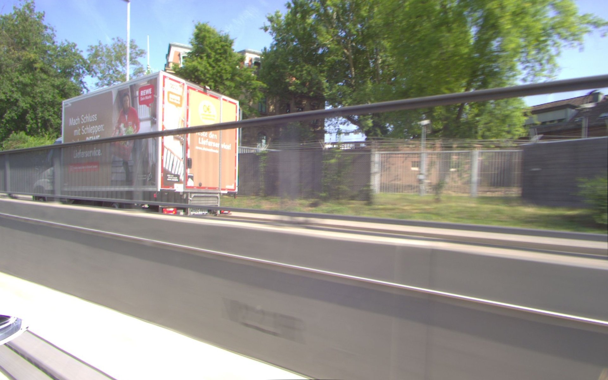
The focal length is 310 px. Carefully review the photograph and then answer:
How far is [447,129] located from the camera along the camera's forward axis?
2107cm

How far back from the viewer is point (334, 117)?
260cm

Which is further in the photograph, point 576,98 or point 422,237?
point 422,237

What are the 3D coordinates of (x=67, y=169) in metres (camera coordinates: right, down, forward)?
(-4.02, -0.44, 5.28)

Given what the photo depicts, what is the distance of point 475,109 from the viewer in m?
2.06

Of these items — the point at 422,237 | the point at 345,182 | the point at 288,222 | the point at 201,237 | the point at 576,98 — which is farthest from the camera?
the point at 345,182

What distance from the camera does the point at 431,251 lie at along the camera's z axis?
17.6 feet

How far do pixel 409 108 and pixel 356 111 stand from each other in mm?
405

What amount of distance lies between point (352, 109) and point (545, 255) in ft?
16.9

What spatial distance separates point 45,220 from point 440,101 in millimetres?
6160

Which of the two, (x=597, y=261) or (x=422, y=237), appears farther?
(x=422, y=237)

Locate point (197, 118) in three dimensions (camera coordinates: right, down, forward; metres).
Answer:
(-2.13, -1.49, 6.22)

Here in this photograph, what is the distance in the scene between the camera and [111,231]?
4.08 meters

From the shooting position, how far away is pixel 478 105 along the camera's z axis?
2076mm

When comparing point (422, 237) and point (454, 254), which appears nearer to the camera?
point (454, 254)

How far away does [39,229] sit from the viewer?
211 inches

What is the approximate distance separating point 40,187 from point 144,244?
388 centimetres

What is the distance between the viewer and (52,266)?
5097mm

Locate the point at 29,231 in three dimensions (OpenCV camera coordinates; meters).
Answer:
(-4.95, 0.62, 5.60)

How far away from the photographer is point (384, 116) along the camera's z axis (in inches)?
94.3

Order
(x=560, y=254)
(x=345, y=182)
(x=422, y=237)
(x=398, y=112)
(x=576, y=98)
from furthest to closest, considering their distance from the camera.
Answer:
(x=345, y=182), (x=422, y=237), (x=560, y=254), (x=398, y=112), (x=576, y=98)

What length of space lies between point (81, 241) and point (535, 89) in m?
5.47

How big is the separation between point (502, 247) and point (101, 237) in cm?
702
